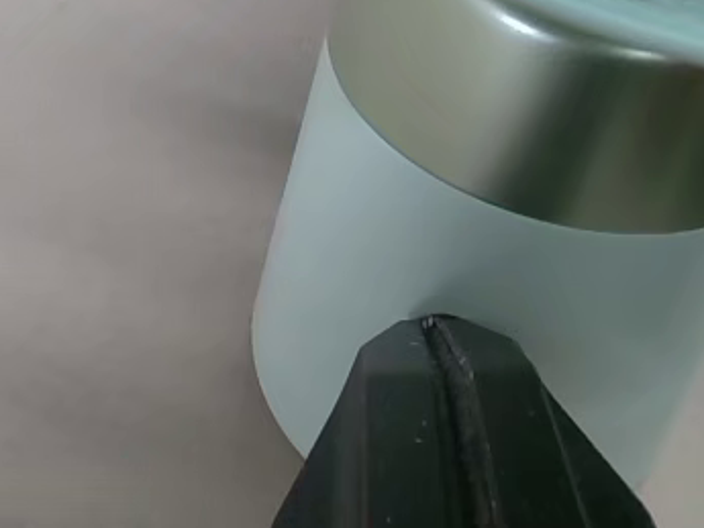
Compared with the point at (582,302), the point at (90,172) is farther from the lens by 3.2 in.
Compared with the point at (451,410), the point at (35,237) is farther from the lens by 3.4 in.
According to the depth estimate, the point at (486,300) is 3.7 in from the camera.
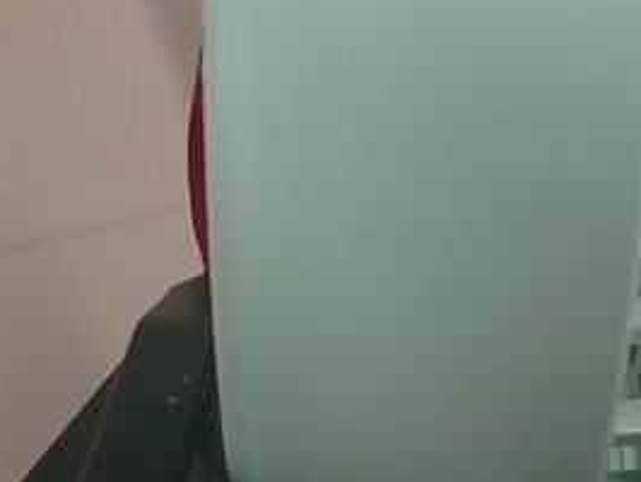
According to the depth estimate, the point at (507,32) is 2.2 in from the camera.
